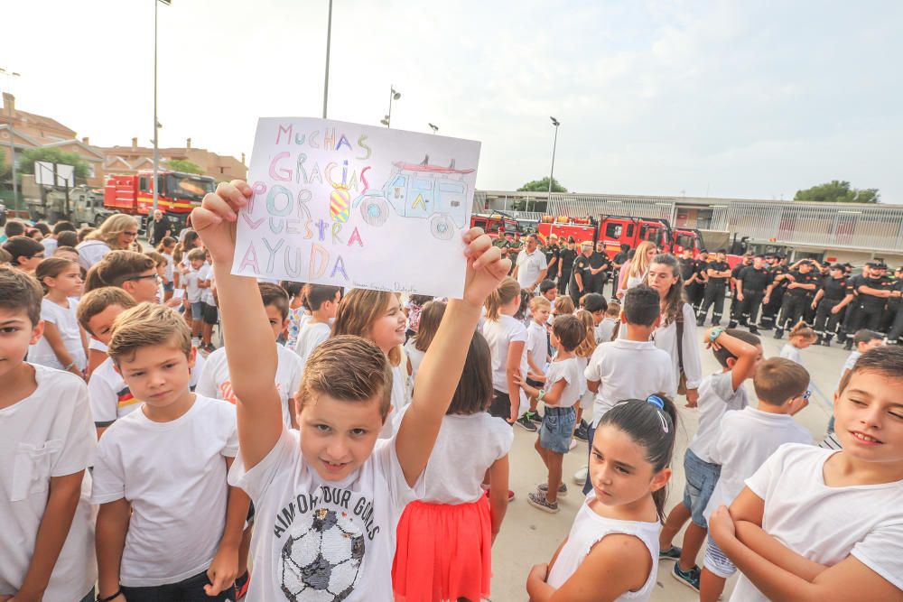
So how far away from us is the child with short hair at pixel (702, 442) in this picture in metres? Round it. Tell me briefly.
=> 2.1 metres from the camera.
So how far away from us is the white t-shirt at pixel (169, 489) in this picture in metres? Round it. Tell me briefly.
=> 1.3 metres from the camera.
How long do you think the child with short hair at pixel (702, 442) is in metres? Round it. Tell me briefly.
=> 1.0 metres or so.
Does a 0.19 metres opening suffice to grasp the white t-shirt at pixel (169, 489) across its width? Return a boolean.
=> False
